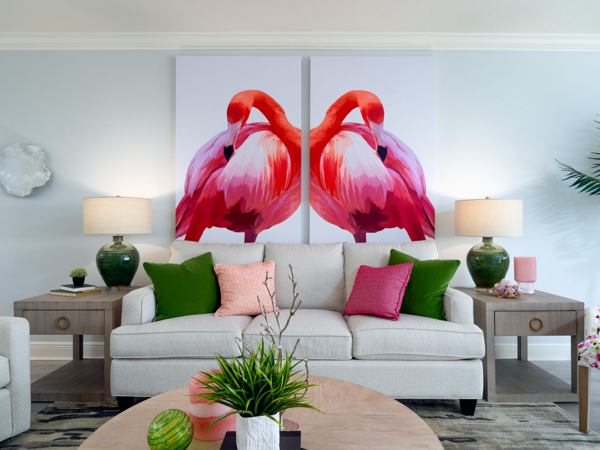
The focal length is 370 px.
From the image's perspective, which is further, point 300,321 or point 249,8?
point 249,8

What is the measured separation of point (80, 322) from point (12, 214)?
138cm

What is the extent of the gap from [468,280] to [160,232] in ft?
8.26

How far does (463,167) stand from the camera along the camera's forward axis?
2960 mm

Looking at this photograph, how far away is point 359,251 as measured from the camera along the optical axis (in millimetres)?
2599

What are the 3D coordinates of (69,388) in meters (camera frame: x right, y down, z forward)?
(-1.40, 0.99, 2.25)

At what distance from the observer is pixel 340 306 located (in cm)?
254

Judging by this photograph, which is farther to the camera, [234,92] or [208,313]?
[234,92]

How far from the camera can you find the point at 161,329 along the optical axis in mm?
2039

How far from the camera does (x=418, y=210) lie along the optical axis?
290cm

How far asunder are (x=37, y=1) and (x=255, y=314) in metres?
2.58

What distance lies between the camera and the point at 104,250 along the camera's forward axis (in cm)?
259

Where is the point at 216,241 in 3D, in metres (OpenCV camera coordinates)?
(-0.67, 0.13, 2.94)

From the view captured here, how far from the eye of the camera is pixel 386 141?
2.91m

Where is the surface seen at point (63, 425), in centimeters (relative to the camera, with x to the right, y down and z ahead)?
(-123, 105, 194)

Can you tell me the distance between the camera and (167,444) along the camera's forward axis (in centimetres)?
93

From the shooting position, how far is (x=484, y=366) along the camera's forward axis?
2.16m

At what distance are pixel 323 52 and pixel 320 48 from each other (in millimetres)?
40

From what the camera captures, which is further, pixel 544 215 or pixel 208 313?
pixel 544 215

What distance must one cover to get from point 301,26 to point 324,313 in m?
2.16

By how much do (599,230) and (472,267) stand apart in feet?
4.12
